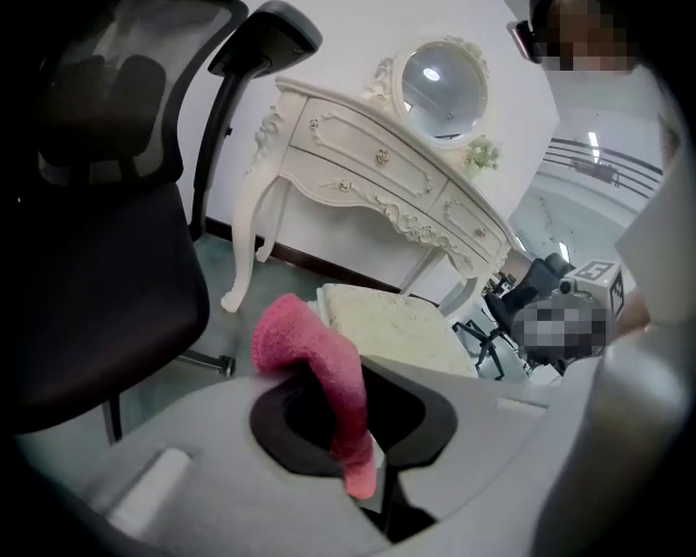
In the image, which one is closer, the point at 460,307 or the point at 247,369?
the point at 247,369

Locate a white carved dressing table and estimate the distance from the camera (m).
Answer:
(370, 163), 0.333 m

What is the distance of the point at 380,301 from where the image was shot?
31.9cm

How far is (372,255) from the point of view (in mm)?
1014

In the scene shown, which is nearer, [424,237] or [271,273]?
[424,237]

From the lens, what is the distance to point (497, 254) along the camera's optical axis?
524mm

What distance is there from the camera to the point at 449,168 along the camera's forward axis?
0.35 meters

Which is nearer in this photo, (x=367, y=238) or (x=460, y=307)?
(x=460, y=307)

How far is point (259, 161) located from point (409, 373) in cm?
47.1

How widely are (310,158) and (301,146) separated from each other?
0.03 m

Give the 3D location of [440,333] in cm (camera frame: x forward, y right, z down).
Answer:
(32.8, 20.6, 13.1)

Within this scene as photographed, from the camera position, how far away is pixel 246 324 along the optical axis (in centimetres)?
58.1

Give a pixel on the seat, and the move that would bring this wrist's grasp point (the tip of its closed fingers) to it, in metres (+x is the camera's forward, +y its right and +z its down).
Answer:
[397, 325], offset (0.175, 0.080, 0.039)

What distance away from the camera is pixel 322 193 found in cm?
36.3

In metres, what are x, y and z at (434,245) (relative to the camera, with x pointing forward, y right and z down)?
(0.495, 0.278, -0.097)

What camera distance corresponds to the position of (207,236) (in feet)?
2.60

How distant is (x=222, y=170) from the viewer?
2.139 feet

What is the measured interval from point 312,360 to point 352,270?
3.291 feet

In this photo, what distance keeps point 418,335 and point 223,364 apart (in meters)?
0.55

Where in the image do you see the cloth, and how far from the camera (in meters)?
[309, 342], 0.072 meters

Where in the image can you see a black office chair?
[87, 251]
